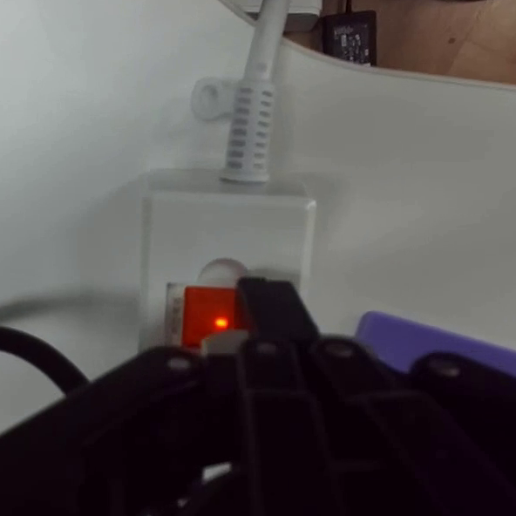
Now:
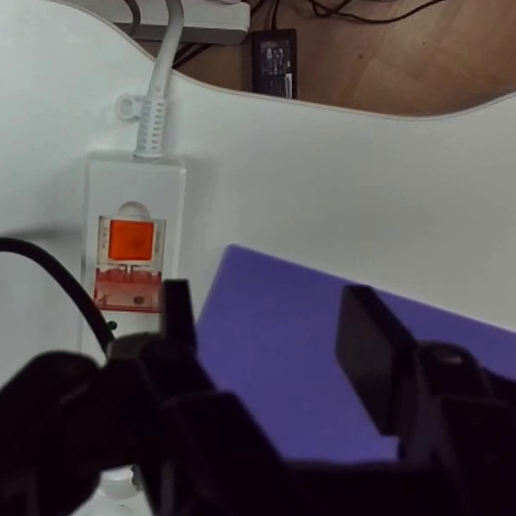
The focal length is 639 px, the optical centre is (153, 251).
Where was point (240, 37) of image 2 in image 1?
[310, 23]
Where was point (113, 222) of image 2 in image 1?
[190, 291]
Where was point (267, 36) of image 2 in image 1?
[341, 20]
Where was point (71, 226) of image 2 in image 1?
[119, 293]
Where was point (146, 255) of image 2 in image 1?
hidden
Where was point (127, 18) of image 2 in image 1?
hidden
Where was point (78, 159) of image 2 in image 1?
[131, 183]
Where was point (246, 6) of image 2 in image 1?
out of view
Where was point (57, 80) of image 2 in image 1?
[96, 60]
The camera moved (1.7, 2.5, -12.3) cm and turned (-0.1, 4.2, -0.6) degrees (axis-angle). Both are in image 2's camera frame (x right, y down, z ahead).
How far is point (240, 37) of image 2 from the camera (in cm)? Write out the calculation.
Same point in image 1: (310, 23)
Lens distortion: small
With the camera's turn undone = (310, 23) rotated by (0.1, -4.2, 0.6) degrees = (264, 27)
Disparity in x = 264 - 240 = 24 px
Pixels from centre = 264 - 153 = 111 px
Depth = (focal length × move right - pixels from centre × move ahead) / disparity = (639 × 1.7 - 111 × (-12.3)) / 24 = (1086.3 - (-1365.3)) / 24 = 2451.6 / 24 = 102.1 cm
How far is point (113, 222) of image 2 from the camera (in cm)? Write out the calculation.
Same point in image 1: (190, 291)
Lens distortion: small
With the camera's turn undone = (190, 291) rotated by (0.1, -4.2, 0.6) degrees = (143, 290)
Disparity in y = 290 - 222 = 68 px
Pixels from centre = 290 - 251 = 39 px
Depth = (focal length × move down - pixels from centre × move ahead) / disparity = (639 × 2.5 - 39 × (-12.3)) / 68 = (1597.5 - (-479.7)) / 68 = 2077.2 / 68 = 30.5 cm
